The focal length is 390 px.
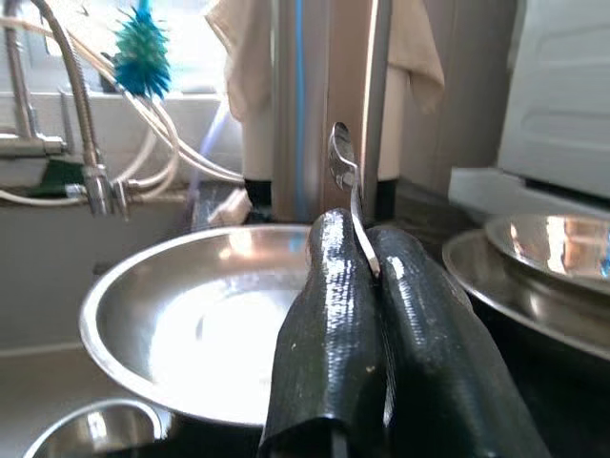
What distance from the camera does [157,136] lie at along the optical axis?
20.69 inches

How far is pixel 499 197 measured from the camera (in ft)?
1.692

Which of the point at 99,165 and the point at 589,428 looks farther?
the point at 99,165

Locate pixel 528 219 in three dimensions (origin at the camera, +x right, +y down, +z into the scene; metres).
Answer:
(0.164, -0.001, 0.278)

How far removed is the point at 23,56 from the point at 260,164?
32.0cm

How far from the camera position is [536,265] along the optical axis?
0.676 feet

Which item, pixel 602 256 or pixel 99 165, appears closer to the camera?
pixel 602 256

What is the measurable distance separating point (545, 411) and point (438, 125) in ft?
1.846

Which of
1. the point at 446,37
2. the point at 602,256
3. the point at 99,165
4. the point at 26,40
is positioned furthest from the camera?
the point at 446,37

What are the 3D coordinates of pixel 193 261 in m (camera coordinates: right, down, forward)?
(-0.076, 0.028, 0.264)

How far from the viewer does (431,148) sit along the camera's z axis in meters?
0.669

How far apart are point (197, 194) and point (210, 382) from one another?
35.5 cm

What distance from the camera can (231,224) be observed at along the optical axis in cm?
37.4

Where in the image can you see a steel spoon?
[347, 176]

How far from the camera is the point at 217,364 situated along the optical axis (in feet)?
0.645

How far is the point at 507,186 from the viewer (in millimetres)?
505

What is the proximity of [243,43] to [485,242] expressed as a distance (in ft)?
1.056

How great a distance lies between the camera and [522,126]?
1.580ft
